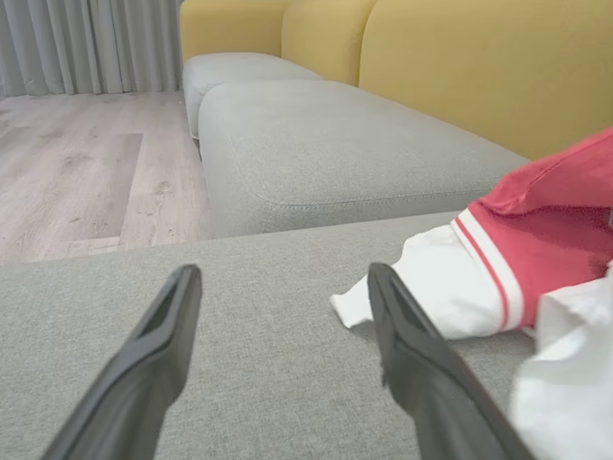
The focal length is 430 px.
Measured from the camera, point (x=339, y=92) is 126.8 centimetres away.
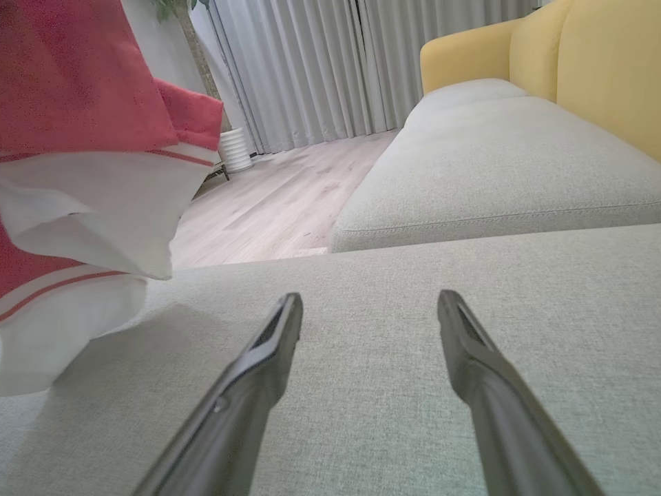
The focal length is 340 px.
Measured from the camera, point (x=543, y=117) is 82.8 centimetres away.
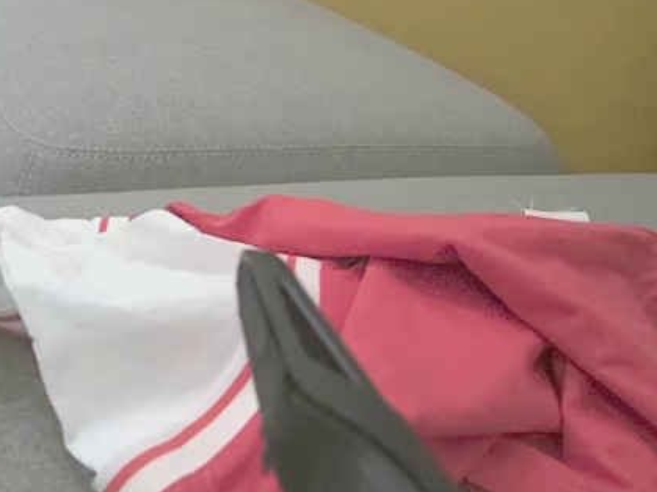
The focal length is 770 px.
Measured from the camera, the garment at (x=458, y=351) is 27.2 centimetres away.
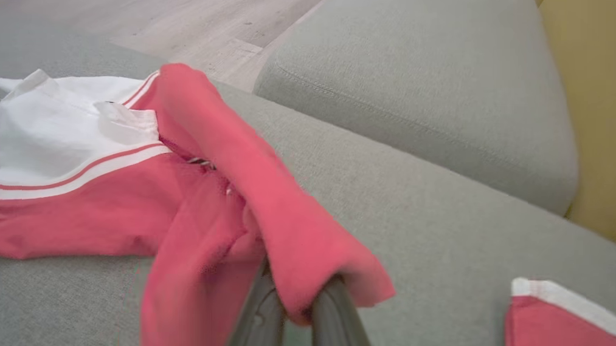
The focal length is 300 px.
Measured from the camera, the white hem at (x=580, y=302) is 21.6 centimetres away.
